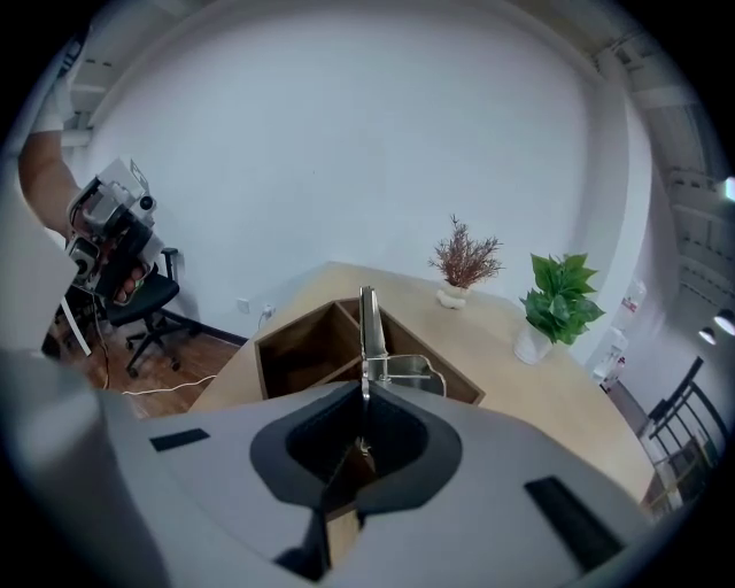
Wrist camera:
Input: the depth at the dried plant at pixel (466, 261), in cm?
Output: 48.7 centimetres.
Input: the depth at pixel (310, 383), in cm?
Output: 22.6 centimetres.
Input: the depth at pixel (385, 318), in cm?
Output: 22.4 centimetres.
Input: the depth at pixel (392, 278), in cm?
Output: 73.4 centimetres.
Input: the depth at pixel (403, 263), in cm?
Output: 79.4 centimetres.
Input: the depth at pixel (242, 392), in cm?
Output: 19.1 centimetres.
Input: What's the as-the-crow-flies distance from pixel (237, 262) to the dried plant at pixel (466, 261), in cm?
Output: Just about 110.8 centimetres.
